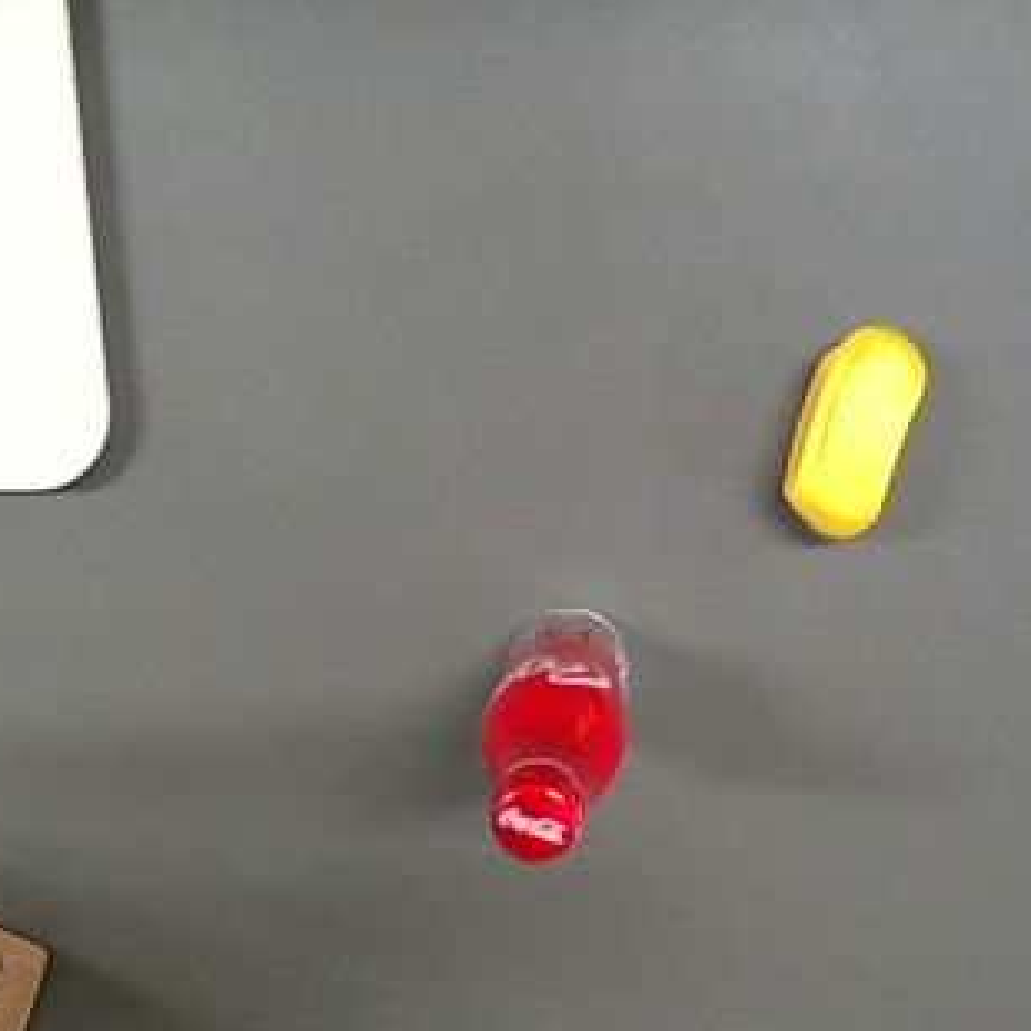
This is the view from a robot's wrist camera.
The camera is 0.540 m above the table.
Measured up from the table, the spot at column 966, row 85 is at 0.000 m.
